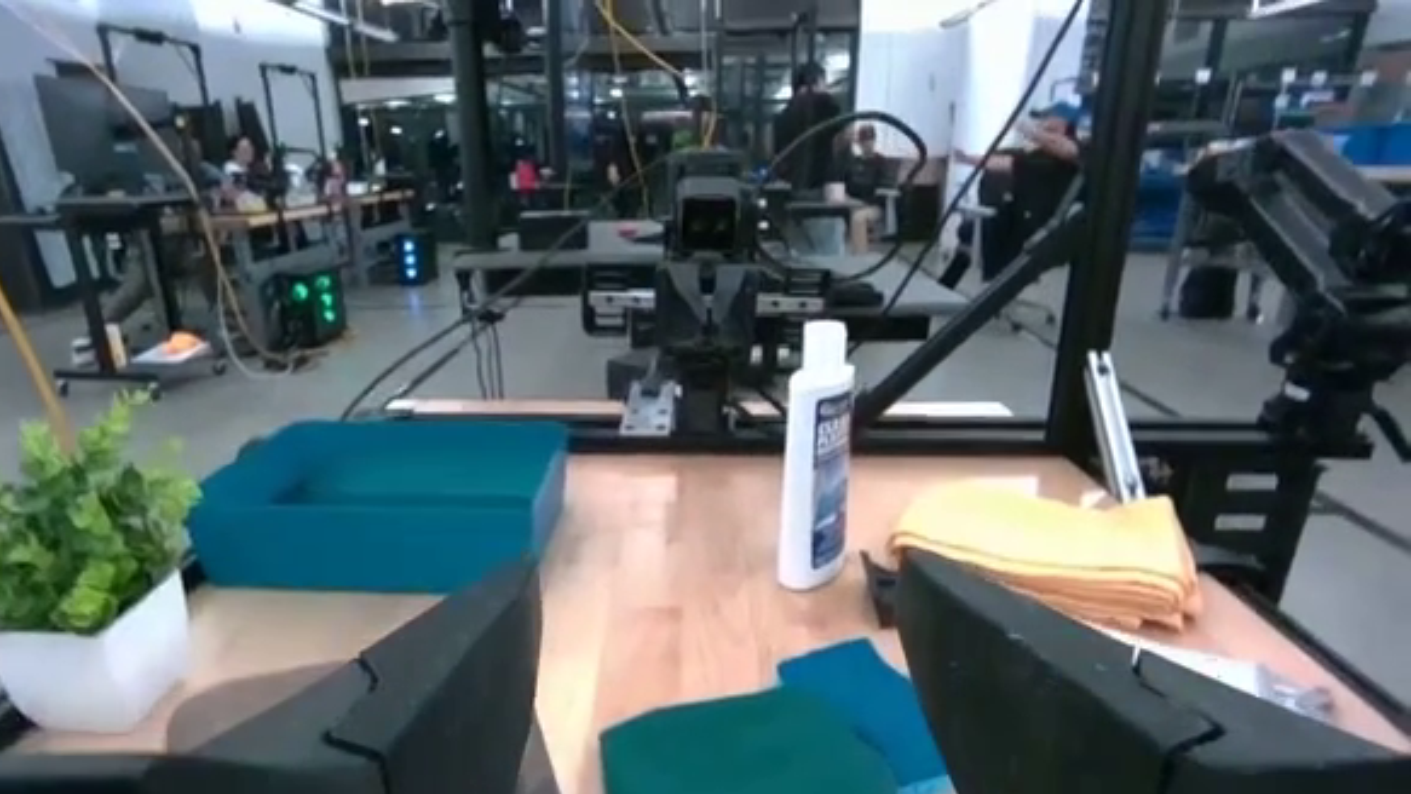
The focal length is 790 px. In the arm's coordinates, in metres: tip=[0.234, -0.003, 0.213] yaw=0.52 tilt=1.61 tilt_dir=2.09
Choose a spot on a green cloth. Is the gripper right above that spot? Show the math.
Green cloth: pixel (758, 775)
Spot straight below the gripper: below the image
Gap right in the image ≈ 0.040 m
Gap up in the image ≈ 0.188 m
Image right, in the arm's axes = (cos(yaw), sin(yaw)) = (cos(0.52), sin(0.52)) = (0.868, 0.497)
Image up, in the arm's axes = (-sin(yaw), cos(yaw)) = (-0.497, 0.868)
Move = gap right × image right + gap up × image up = 0.040 × (0.868, 0.497) + 0.188 × (-0.497, 0.868) = (-0.059, 0.183) m
Goal = tip + move = (0.234, -0.003) + (-0.059, 0.183) = (0.175, 0.180) m
Length of the move = √((-0.059)² + 0.183²) = 0.192 m
Lined up (within 0.02 m)? 0.192 ≥ 0.02, so no
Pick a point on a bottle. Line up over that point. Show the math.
Bottle: pixel (816, 461)
Spot straight below the gripper: below the image
Gap right in the image ≈ 0.101 m
Gap up in the image ≈ 0.384 m
Image right, in the arm's axes = (cos(yaw), sin(yaw)) = (cos(0.52), sin(0.52)) = (0.868, 0.497)
Image up, in the arm's axes = (-sin(yaw), cos(yaw)) = (-0.497, 0.868)
Move = gap right × image right + gap up × image up = 0.101 × (0.868, 0.497) + 0.384 × (-0.497, 0.868) = (-0.103, 0.384) m
Goal = tip + move = (0.234, -0.003) + (-0.103, 0.384) = (0.131, 0.381) m
Length of the move = √((-0.103)² + 0.384²) = 0.398 m
Lined up to begin with (within 0.02 m)? 0.398 ≥ 0.02, so no
